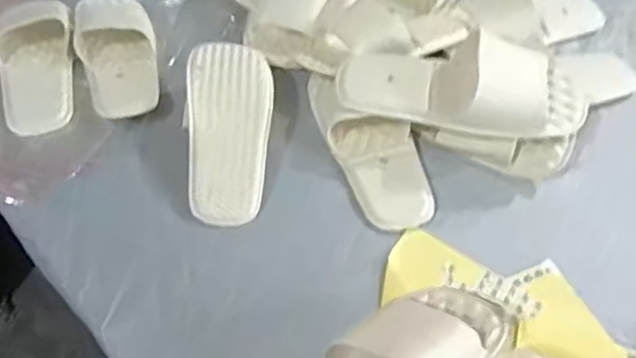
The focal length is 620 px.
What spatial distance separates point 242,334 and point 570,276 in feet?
1.13

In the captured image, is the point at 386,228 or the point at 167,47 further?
the point at 167,47

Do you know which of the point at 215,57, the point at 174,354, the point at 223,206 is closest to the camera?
the point at 174,354

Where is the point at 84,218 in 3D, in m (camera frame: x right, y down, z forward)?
(-0.243, 0.041, 0.627)

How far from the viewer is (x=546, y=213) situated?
0.71 m

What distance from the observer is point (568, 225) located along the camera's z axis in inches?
27.60

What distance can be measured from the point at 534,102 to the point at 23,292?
1.04 metres

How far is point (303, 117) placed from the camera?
29.53 inches

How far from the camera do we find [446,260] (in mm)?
658

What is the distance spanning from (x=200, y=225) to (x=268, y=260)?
0.262 feet

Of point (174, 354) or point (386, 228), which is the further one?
point (386, 228)

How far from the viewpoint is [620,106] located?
81.6 centimetres

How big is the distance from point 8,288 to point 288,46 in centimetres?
80.8

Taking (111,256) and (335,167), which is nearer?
(111,256)

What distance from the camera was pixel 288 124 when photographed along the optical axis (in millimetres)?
738

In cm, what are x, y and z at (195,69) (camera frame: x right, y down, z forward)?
(-14.0, -12.3, 70.0)

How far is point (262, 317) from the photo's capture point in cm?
59.8

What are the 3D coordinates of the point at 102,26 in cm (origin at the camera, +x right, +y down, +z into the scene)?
(-26.9, -19.0, 76.4)

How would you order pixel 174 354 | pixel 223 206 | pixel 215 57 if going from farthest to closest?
pixel 215 57 → pixel 223 206 → pixel 174 354

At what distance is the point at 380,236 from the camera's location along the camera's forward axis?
0.67 meters

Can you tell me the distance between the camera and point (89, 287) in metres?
0.60

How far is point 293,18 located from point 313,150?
21.9cm

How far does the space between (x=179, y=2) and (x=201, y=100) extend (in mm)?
217
